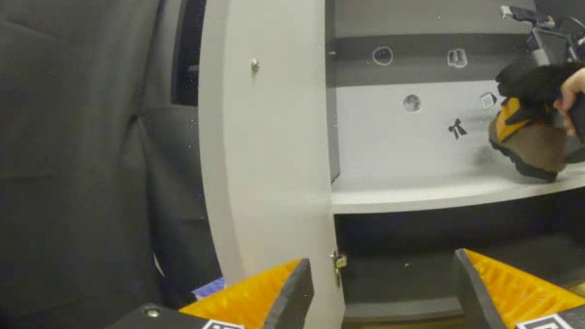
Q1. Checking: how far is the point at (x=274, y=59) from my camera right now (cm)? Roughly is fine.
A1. 22 cm or so.

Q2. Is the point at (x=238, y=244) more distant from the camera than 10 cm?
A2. yes

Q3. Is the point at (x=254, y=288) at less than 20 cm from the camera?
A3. yes

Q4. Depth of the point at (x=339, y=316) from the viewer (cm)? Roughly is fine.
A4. Close to 37 cm.

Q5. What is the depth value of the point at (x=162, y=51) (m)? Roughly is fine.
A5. I'd say 1.04 m.

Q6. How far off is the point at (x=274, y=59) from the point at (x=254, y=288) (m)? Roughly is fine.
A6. ~0.17 m

